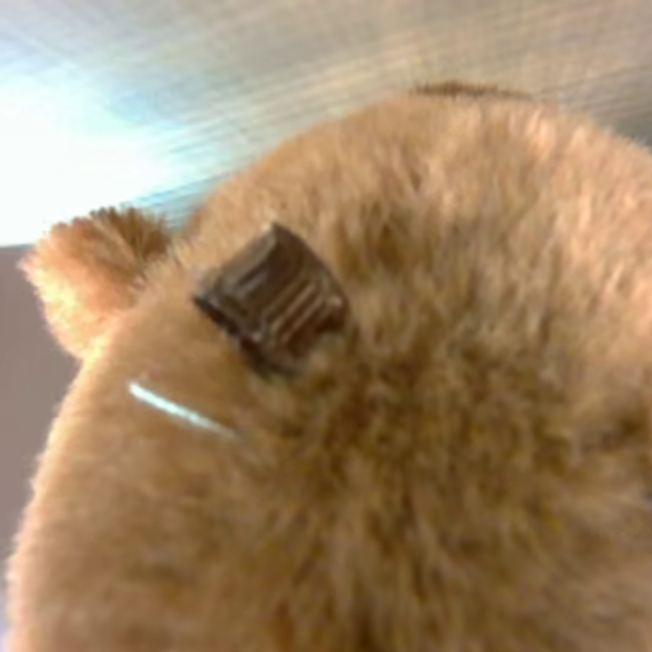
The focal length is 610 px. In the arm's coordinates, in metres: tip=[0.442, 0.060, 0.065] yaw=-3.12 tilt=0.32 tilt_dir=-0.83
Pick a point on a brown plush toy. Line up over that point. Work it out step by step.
Brown plush toy: at (392, 472)
Spot straight below the gripper: (403, 408)
Error right in the image ≈ 0.012 m
Error up in the image ≈ 0.026 m (measured parallel to the ground, though from here the point appears below the landing spot)
Image right, in the arm's axes = (cos(yaw), sin(yaw)) = (cos(-3.12), sin(-3.12)) = (-1.000, -0.022)
Image up, in the arm's axes = (-sin(yaw), cos(yaw)) = (0.022, -1.000)
Move = error right * image right + error up * image up = 0.012 * (-1.000, -0.022) + 0.026 * (0.022, -1.000) = (-0.011, -0.026) m
Goal = tip + move = (0.442, 0.060) + (-0.011, -0.026) = (0.431, 0.034) m
Length of the move = sqrt((-0.011)^2 + (-0.026)^2) = 0.028 m
Lined up already (within 0.02 m)? 0.028 >= 0.02, so no
